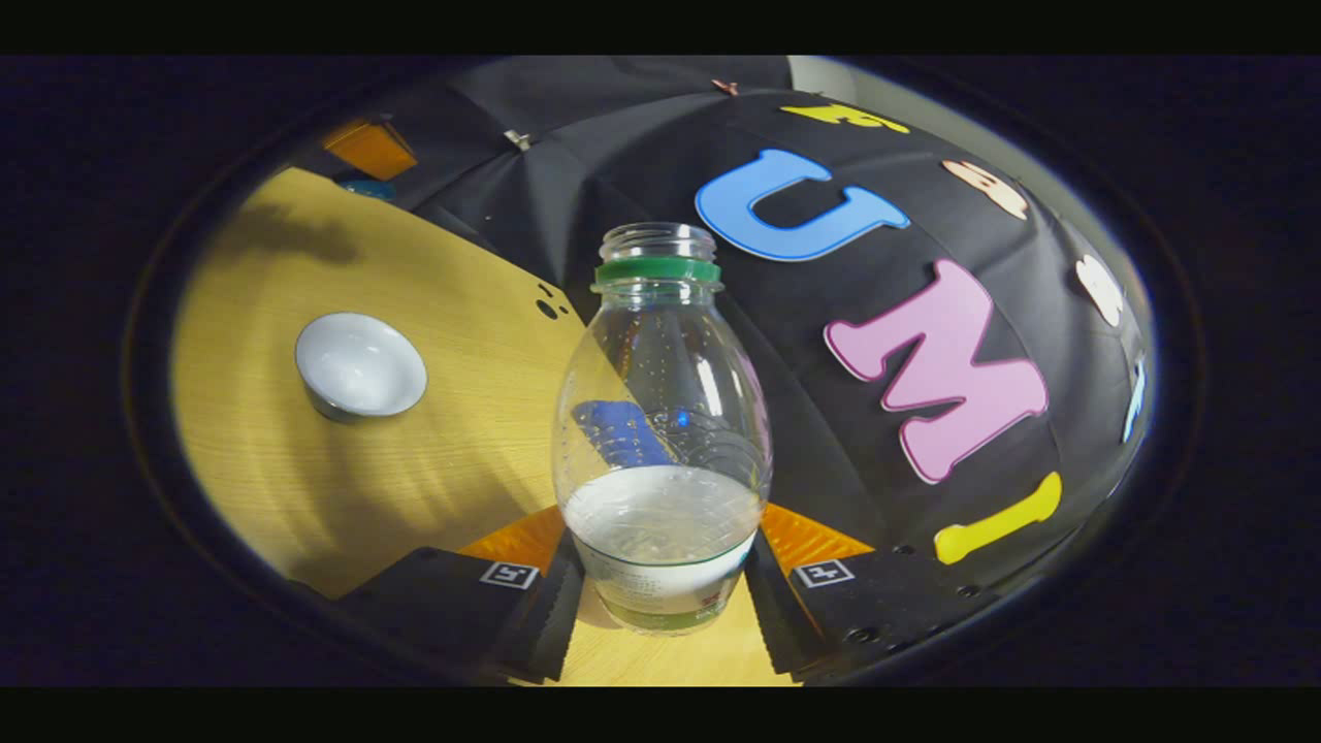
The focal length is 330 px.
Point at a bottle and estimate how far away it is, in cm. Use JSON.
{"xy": [663, 429], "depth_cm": 7.6}
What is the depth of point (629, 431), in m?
0.076
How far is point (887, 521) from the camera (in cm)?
40.4
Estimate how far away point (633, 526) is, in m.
0.077
